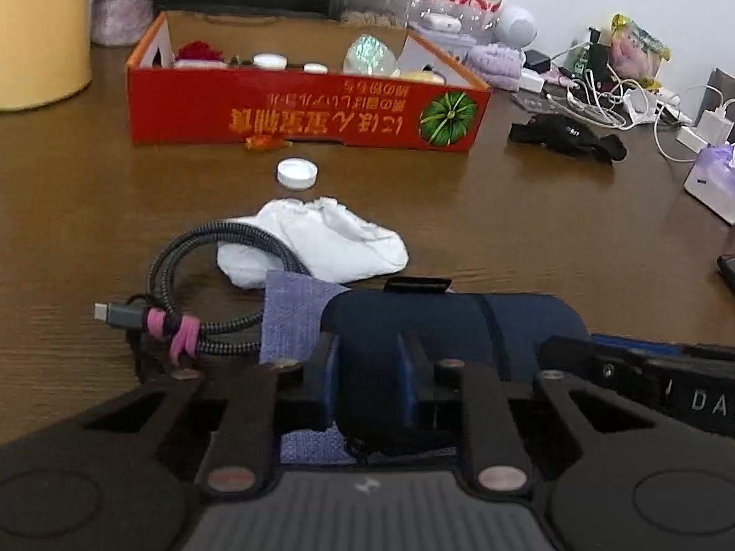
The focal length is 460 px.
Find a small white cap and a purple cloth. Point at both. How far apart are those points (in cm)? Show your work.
Small white cap: at (298, 173), depth: about 34.3 cm
Purple cloth: at (294, 314), depth: about 21.4 cm
Gap in the image plane: about 8.6 cm
Depth gap = 34.3 - 21.4 = 12.9 cm
Distance = sqrt(gap in the image plane^2 + depth gap^2) = sqrt(8.6^2 + 12.9^2) = 15.5 cm
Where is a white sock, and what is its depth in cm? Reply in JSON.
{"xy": [319, 243], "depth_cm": 28.3}
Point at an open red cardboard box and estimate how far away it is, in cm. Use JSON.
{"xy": [306, 116], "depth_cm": 38.1}
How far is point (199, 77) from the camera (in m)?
0.330
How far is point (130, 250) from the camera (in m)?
0.257
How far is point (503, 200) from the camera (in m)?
0.393
